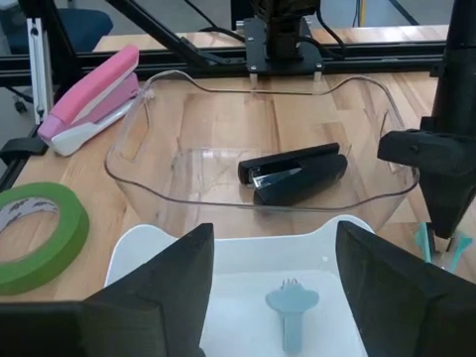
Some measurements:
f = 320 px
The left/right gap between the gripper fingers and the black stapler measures 4 centimeters to the right.
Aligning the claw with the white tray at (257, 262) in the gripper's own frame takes 0 centimeters to the left and 11 centimeters down.
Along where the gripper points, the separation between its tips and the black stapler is 24 centimeters.
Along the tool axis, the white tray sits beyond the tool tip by 15 centimeters.
